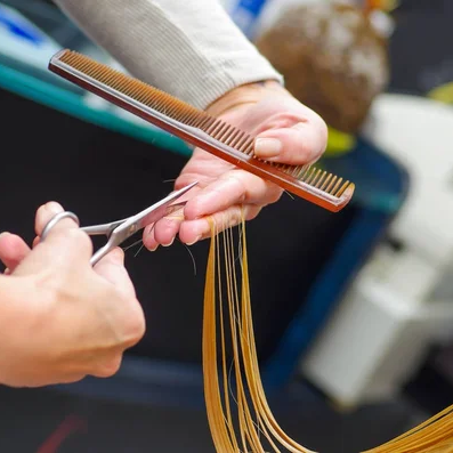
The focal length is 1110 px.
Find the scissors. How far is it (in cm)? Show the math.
Position in the image: (122, 225)
Endpoints: (40, 241), (196, 183)
Apparent size = √((196 - 40)² + (241 - 183)²) = 166 px
Physical size ≈ 9.4 cm
Distance = focal length × physical size / apparent size = 1110 × 9.4 / 166 = 62.9 cm
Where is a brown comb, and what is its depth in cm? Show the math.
Position in the image: (200, 129)
Endpoints: (54, 56), (346, 202)
Apparent size = √((346 - 54)² + (202 - 56)²) = 326 px
Physical size ≈ 19.2 cm
Distance = focal length × physical size / apparent size = 1110 × 19.2 / 326 = 65.4 cm
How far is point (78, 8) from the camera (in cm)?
79.4
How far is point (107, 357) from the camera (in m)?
0.574
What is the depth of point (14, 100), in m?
0.897
